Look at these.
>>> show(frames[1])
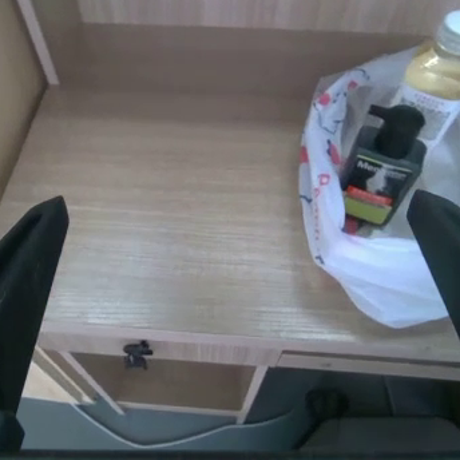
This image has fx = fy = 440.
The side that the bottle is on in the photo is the right.
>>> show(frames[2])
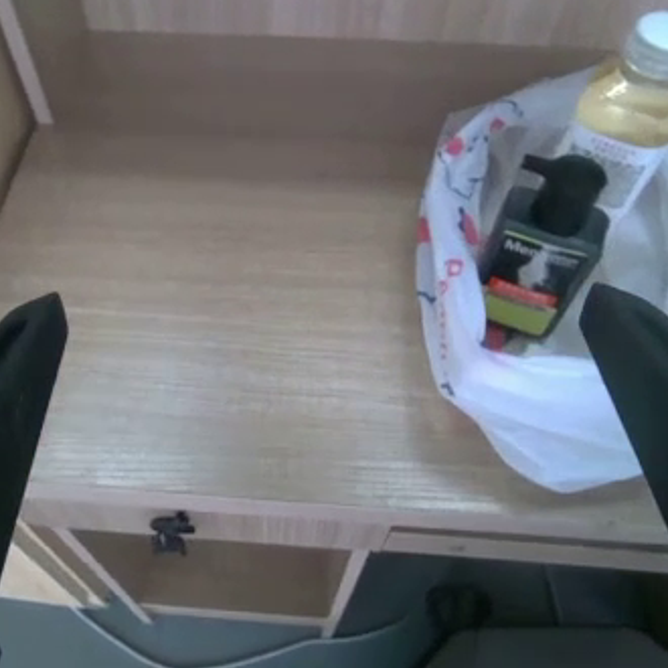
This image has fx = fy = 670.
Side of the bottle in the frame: right.
